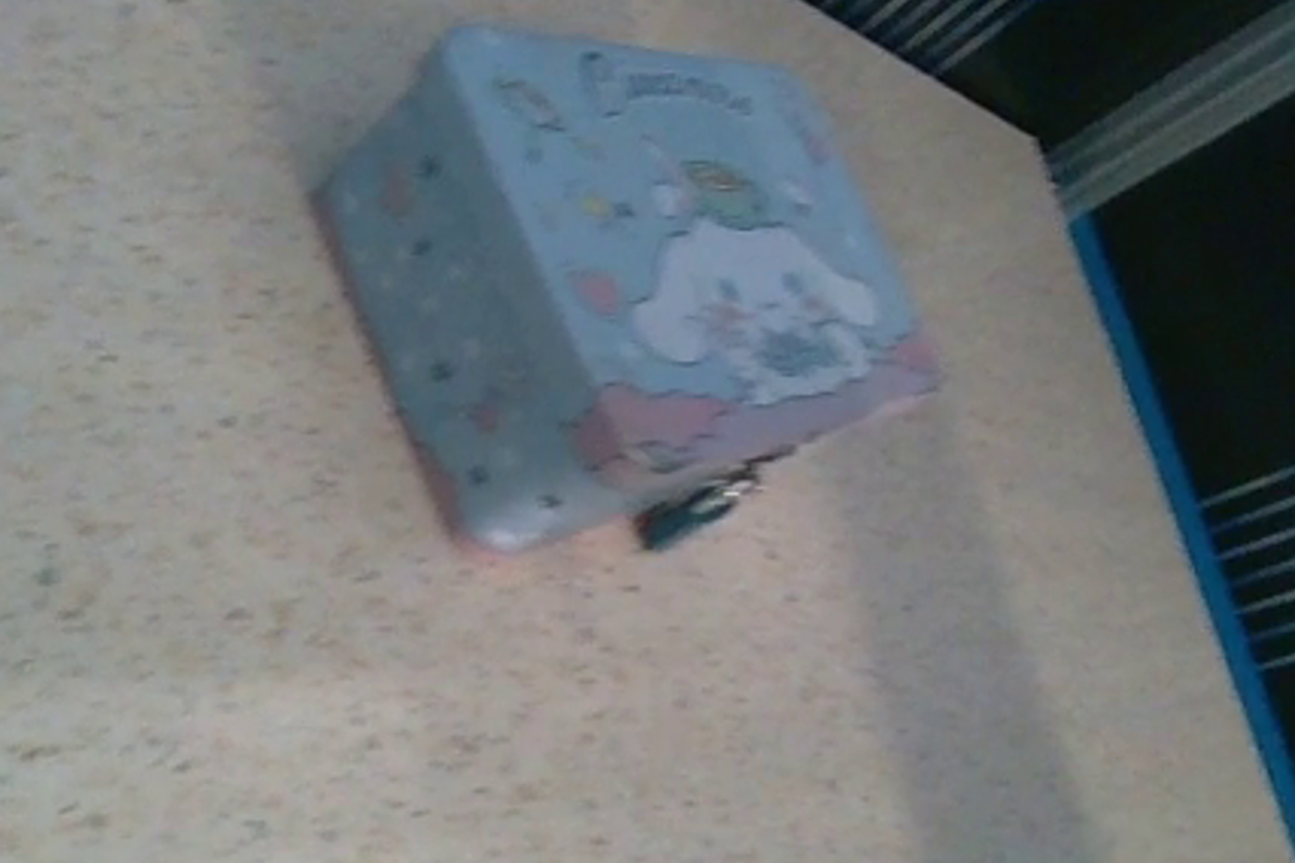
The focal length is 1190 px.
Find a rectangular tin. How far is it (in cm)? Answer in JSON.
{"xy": [642, 271], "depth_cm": 31.8}
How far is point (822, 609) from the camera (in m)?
0.445
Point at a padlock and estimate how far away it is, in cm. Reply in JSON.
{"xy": [697, 515], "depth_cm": 37.5}
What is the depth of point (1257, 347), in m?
0.763
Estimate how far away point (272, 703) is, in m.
0.283
